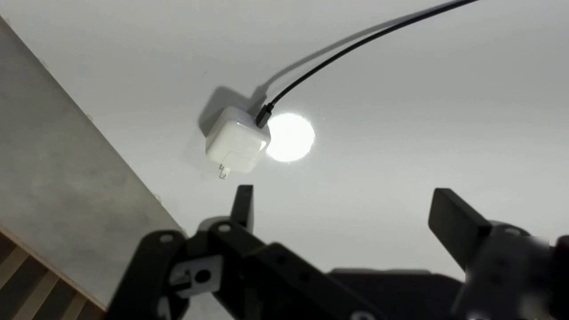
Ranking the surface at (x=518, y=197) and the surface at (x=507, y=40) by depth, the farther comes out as the surface at (x=518, y=197).
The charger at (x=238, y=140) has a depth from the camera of 272 mm.
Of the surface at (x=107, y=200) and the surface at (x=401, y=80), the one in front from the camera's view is the surface at (x=401, y=80).
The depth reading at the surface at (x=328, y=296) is 75 mm.
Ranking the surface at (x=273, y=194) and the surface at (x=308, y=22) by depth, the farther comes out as the surface at (x=273, y=194).
